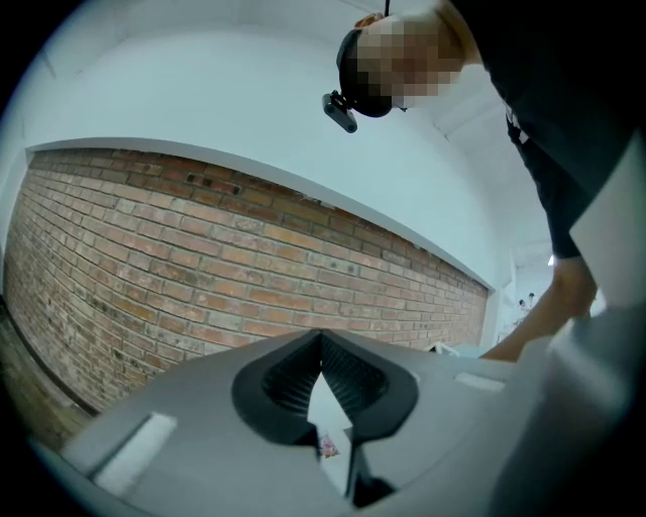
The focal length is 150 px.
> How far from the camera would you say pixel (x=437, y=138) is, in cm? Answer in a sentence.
From the lens, pixel (x=437, y=138) is about 89.7 centimetres away.
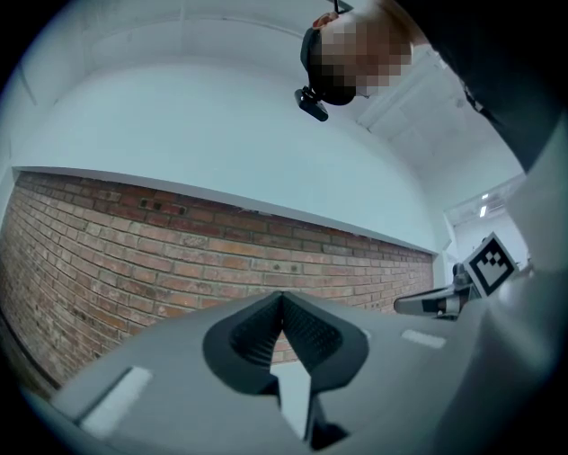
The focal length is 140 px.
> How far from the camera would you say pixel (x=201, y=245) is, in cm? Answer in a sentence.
From the lens, pixel (x=201, y=245) is about 46.4 centimetres away.
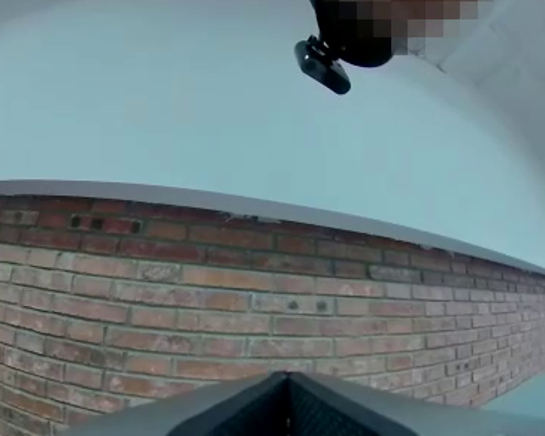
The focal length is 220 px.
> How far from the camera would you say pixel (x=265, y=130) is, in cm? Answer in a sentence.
From the lens, pixel (x=265, y=130) is about 56.8 centimetres away.
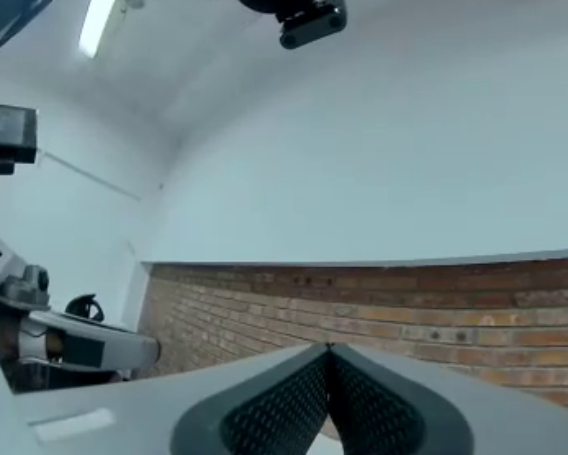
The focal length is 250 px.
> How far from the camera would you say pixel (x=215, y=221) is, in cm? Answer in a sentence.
From the lens, pixel (x=215, y=221) is about 155.4 centimetres away.
